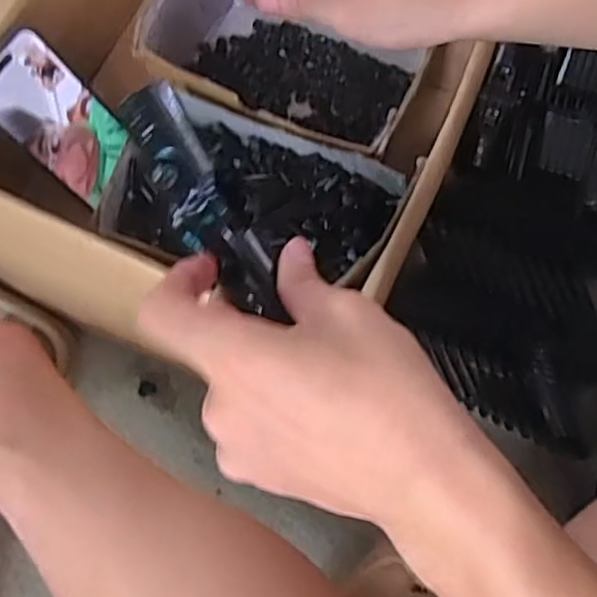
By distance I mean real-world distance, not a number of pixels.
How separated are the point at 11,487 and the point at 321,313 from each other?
9.63 inches

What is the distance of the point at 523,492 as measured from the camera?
9.73 inches

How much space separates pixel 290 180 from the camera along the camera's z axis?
497 millimetres

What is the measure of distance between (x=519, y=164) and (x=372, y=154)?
0.15 meters

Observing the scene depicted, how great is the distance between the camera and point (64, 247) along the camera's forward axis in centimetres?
45.4

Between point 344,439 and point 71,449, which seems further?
point 71,449

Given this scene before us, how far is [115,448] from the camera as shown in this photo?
0.44 meters

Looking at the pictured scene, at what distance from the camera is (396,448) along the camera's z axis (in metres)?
0.25

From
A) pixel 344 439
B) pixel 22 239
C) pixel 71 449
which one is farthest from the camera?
pixel 22 239

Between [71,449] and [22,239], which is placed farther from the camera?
[22,239]

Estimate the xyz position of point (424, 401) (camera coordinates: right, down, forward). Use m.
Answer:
(0.046, 0.037, 0.252)

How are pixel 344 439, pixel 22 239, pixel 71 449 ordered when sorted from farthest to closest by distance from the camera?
pixel 22 239 → pixel 71 449 → pixel 344 439

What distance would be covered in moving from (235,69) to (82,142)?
0.16 m

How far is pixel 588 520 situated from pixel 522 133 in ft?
1.00

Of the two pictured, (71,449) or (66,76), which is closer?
(71,449)

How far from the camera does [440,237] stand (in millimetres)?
547

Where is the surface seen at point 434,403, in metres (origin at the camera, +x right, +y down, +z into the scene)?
(0.050, 0.038, 0.252)

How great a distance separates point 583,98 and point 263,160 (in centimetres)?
27.0

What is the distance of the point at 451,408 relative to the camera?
0.834 feet

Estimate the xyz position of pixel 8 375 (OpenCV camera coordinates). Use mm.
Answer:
(-190, 49, 461)

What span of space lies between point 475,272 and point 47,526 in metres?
0.35

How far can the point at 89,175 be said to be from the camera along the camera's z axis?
1.816 ft

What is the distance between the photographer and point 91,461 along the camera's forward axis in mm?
421
